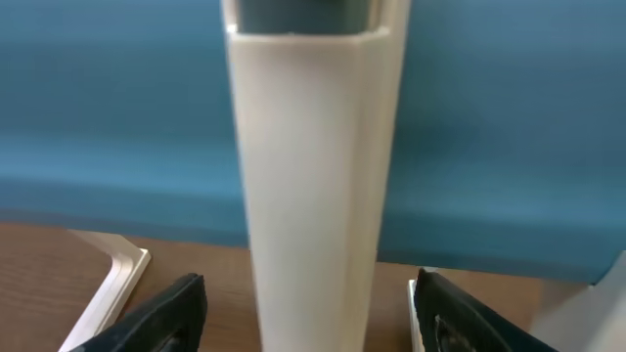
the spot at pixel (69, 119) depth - 3.5 inches
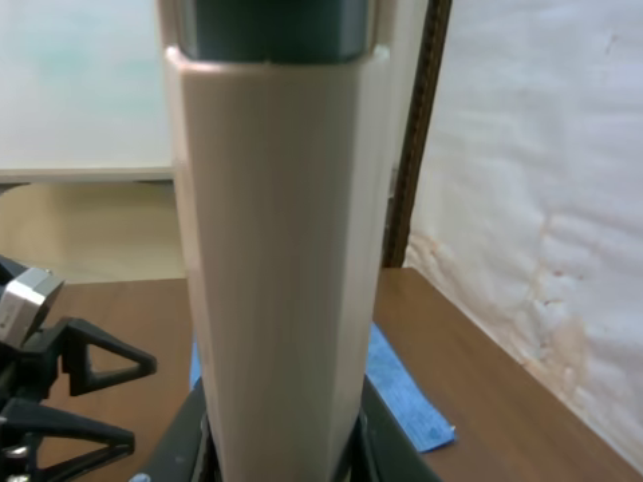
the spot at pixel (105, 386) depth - 14.3 inches
